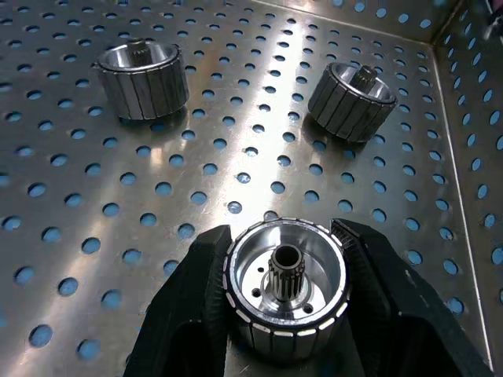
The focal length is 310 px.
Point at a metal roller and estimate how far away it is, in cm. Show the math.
Pixel: (284, 283)
Opposite edges: (271, 220), (304, 359)
Apparent size = sqrt((304 - 271)^2 + (359 - 220)^2) = 143 px
Actual size ≈ 4.2 cm
Depth = focal length * actual size / apparent size = 310 * 4.2 / 143 = 9.1 cm
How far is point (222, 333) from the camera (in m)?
0.083
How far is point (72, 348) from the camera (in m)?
0.094
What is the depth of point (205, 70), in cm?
17.9
